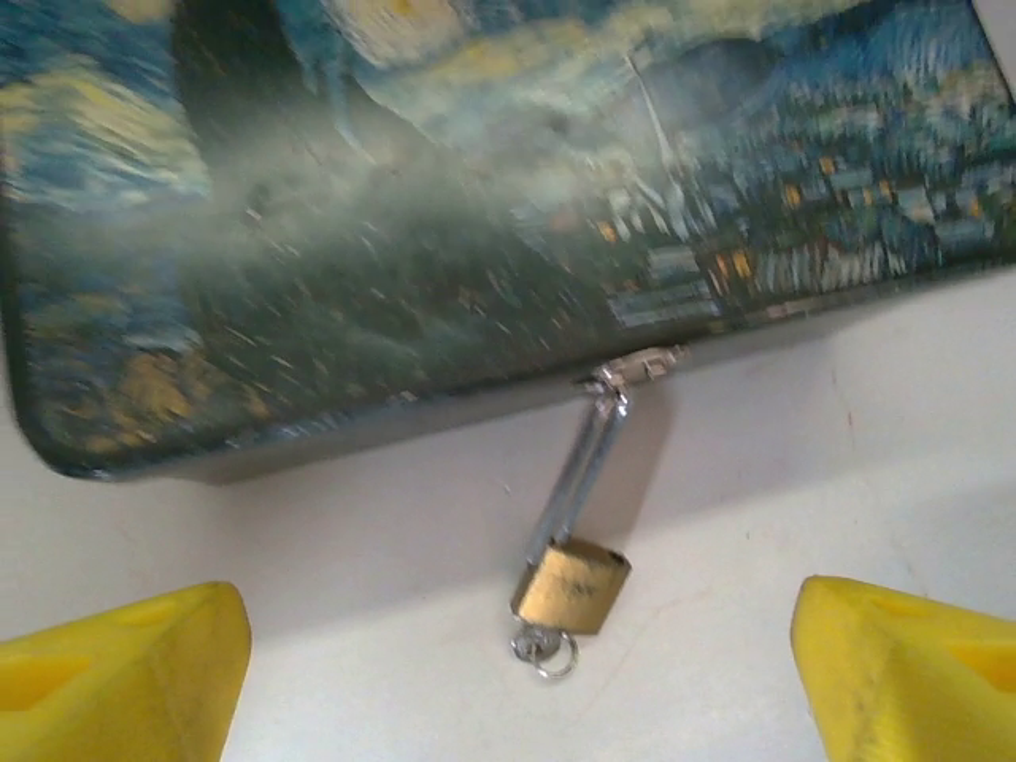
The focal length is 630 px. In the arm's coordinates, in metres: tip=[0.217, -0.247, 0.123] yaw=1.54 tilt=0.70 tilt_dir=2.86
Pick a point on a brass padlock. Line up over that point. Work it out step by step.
Brass padlock: pixel (572, 584)
Spot straight below the gripper: (448, 566)
Gap right in the picture ~ 0.035 m
Gap up in the picture ~ -0.005 m
Picture right, in the arm's axes = (cos(yaw), sin(yaw)) = (cos(1.54), sin(1.54)) = (0.031, 1.000)
Picture up, in the arm's axes = (-sin(yaw), cos(yaw)) = (-1.000, 0.031)
Move = gap right * picture right + gap up * picture up = 0.035 * (0.031, 1.000) + (-0.005) * (-1.000, 0.031) = (0.006, 0.035) m
New position = tip + move = (0.217, -0.247) + (0.006, 0.035) = (0.223, -0.212) m
Distance to move = sqrt(0.006**2 + 0.035**2) = 0.036 m
Lined up to begin with (within 0.02 m)? 0.036 >= 0.02, so no
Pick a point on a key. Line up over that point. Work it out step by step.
Key: pixel (548, 648)
Spot straight below the gripper: (448, 566)
Gap right in the picture ~ 0.032 m
Gap up in the picture ~ -0.026 m
Picture right, in the arm's axes = (cos(yaw), sin(yaw)) = (cos(1.54), sin(1.54)) = (0.031, 1.000)
Picture up, in the arm's axes = (-sin(yaw), cos(yaw)) = (-1.000, 0.031)
Move = gap right * picture right + gap up * picture up = 0.032 * (0.031, 1.000) + (-0.026) * (-1.000, 0.031) = (0.027, 0.031) m
New position = tip + move = (0.217, -0.247) + (0.027, 0.031) = (0.244, -0.216) m
Distance to move = sqrt(0.027**2 + 0.031**2) = 0.041 m
Lined up to begin with (within 0.02 m)? 0.041 >= 0.02, so no
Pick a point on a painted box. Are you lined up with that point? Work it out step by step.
Painted box: pixel (477, 207)
Spot straight below the gripper: (448, 566)
Gap right in the picture ~ -0.003 m
Gap up in the picture ~ 0.079 m
Picture right, in the arm's axes = (cos(yaw), sin(yaw)) = (cos(1.54), sin(1.54)) = (0.031, 1.000)
Picture up, in the arm's axes = (-sin(yaw), cos(yaw)) = (-1.000, 0.031)
Move = gap right * picture right + gap up * picture up = -0.003 * (0.031, 1.000) + 0.079 * (-1.000, 0.031) = (-0.079, -0.001) m
New position = tip + move = (0.217, -0.247) + (-0.079, -0.001) = (0.138, -0.248) m
Distance to move = sqrt((-0.079)**2 + (-0.001)**2) = 0.079 m
Lined up (within 0.02 m)? 0.079 >= 0.02, so no
